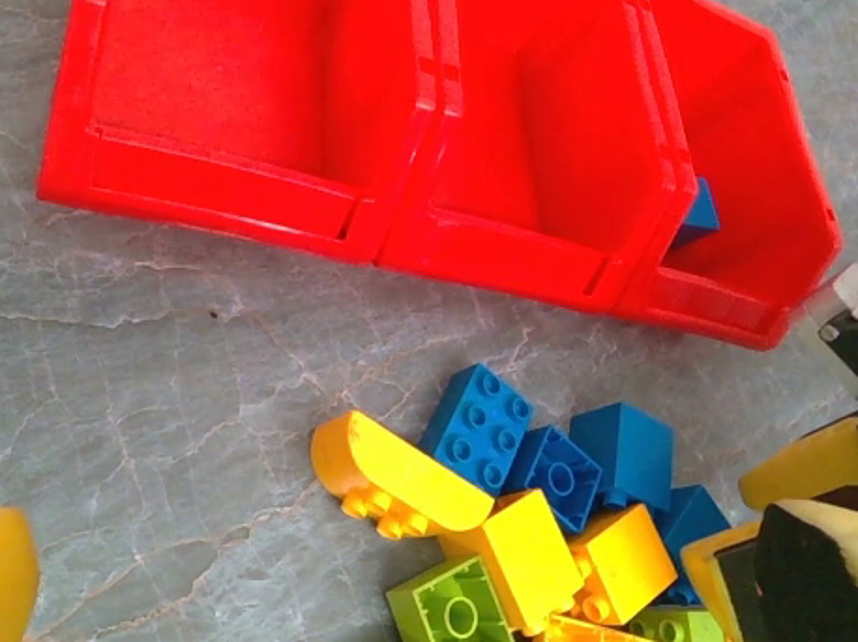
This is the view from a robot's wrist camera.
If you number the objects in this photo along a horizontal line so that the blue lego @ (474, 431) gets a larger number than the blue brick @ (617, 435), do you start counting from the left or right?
right
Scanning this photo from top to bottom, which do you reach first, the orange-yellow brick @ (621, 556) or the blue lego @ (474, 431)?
the blue lego
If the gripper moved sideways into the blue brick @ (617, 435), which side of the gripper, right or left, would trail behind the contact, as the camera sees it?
left
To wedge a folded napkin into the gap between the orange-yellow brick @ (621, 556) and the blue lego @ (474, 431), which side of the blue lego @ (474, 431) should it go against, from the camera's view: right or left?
right
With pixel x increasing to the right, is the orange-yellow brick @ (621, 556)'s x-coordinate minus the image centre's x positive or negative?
positive
